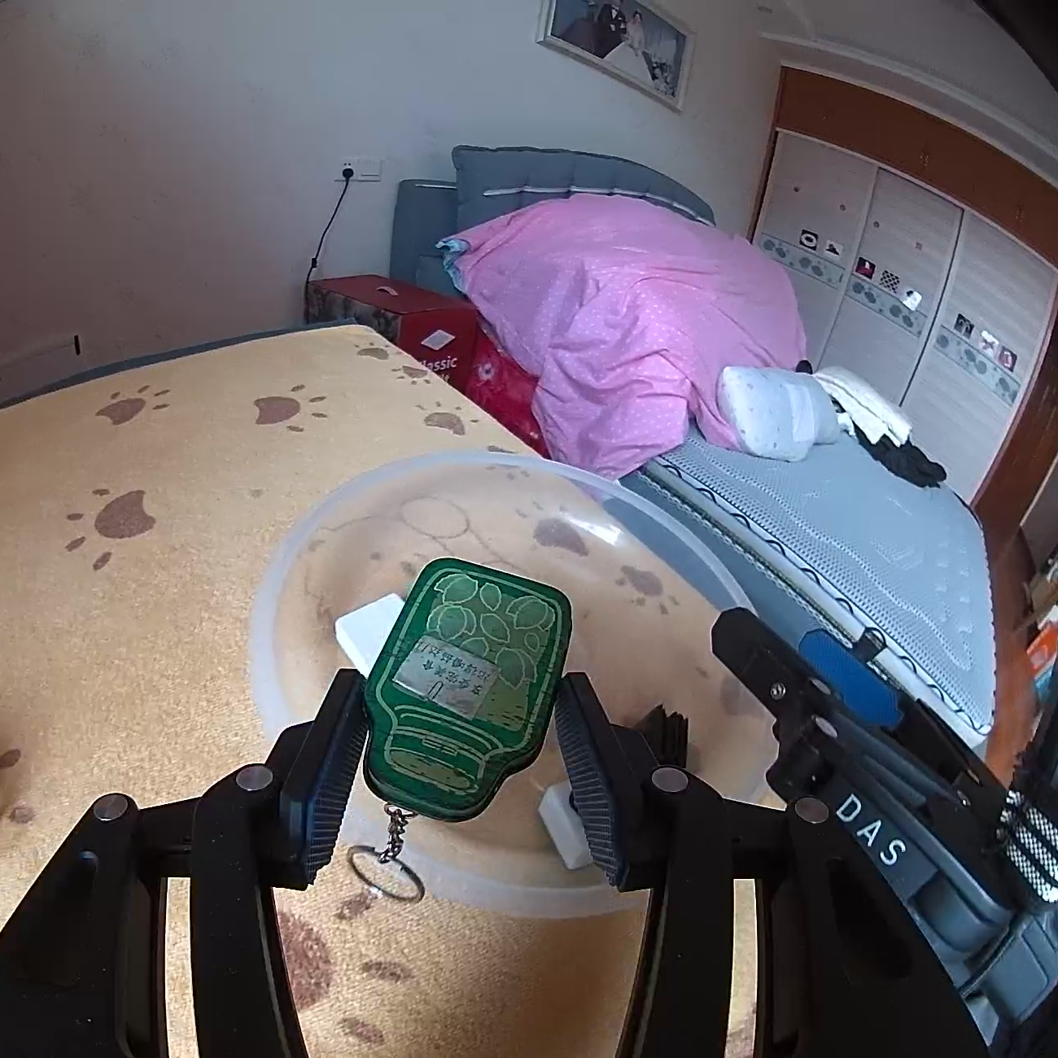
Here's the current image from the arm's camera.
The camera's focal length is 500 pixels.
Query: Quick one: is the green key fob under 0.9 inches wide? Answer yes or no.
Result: No.
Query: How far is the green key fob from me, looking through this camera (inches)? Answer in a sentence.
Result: Its depth is about 4.4 inches.
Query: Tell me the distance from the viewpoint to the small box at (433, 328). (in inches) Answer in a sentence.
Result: The small box at (433, 328) sits about 49.2 inches away.
